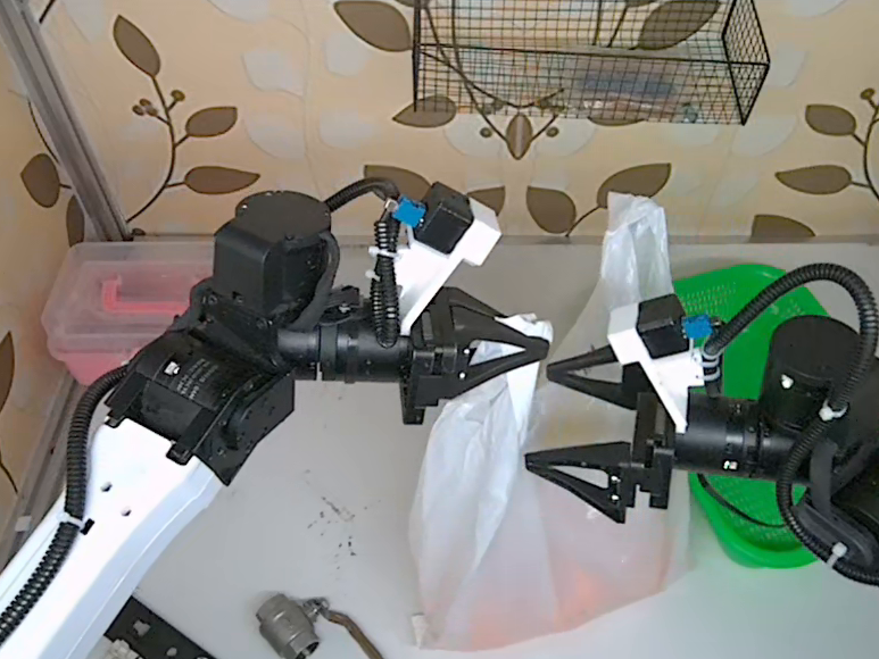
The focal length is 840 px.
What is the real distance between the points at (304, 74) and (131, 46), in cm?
21.0
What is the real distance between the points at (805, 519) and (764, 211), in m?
0.793
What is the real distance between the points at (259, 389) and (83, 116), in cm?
80.2
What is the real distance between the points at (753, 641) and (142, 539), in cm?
64.3
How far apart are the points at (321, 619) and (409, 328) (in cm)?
46.6
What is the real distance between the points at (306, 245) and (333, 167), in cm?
71.4
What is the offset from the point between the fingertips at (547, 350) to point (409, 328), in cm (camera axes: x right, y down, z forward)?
-9.3, -1.5, -4.2
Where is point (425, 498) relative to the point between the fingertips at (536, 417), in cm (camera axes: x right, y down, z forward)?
-8.6, 7.5, 7.1
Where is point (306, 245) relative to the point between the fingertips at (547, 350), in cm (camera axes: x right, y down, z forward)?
-14.9, -6.3, -9.3
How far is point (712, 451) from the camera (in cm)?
57.3
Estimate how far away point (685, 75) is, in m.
0.949
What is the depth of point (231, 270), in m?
0.482
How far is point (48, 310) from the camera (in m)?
1.010
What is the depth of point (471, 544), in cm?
68.0
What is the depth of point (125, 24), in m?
1.010
